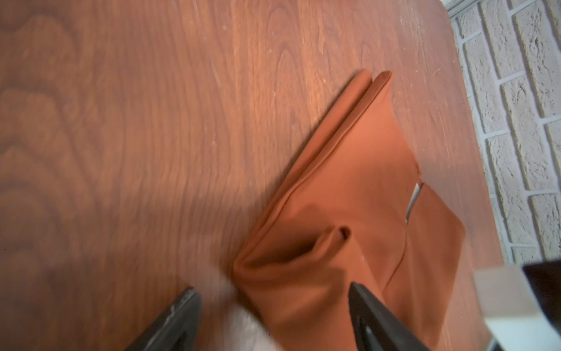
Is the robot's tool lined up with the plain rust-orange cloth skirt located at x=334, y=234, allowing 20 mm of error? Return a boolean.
False
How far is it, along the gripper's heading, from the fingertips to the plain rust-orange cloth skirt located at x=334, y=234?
About 39 mm
